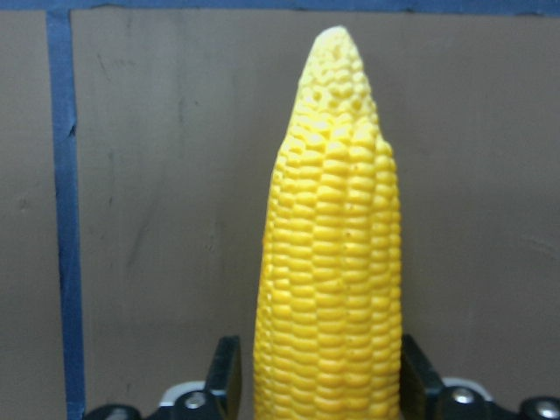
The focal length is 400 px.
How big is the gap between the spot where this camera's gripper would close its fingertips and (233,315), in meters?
0.036

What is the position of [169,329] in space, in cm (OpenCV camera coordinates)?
(-4.8, 5.1, 17.0)

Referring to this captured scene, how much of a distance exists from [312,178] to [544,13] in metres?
0.096

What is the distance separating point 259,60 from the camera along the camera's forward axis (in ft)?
0.480

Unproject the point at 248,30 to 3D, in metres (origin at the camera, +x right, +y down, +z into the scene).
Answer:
(-0.013, -0.064, 0.145)

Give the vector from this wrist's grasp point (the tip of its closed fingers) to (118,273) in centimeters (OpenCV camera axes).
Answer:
(-8.1, -3.2, 0.9)

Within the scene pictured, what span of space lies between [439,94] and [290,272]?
8.1 centimetres

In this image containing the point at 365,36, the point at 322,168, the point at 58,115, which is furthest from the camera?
the point at 58,115

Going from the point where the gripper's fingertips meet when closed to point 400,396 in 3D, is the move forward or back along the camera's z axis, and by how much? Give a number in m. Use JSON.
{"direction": "back", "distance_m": 0.031}

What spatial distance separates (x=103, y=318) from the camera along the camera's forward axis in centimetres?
17.4

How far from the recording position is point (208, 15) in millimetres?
146

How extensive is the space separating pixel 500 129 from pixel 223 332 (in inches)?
5.10

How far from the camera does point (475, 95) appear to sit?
13.8 cm

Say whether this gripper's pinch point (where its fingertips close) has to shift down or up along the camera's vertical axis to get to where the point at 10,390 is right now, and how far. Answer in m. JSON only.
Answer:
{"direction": "down", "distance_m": 0.026}

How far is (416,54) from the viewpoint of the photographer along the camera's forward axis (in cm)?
13.9

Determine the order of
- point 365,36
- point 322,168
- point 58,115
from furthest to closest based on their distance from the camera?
point 58,115
point 365,36
point 322,168

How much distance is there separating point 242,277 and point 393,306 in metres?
0.065

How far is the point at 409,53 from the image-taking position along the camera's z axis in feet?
0.456

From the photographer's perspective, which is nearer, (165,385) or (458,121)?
(458,121)

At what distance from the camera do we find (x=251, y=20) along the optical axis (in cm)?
14.4

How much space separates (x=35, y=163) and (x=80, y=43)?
5.2 centimetres

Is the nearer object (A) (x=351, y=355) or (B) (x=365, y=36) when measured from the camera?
(A) (x=351, y=355)

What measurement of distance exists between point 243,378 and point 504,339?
103mm

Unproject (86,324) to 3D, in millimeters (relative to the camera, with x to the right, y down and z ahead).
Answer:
(-86, 50, 175)

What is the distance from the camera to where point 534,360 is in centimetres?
15.1

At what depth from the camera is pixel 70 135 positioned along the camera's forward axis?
6.36 inches
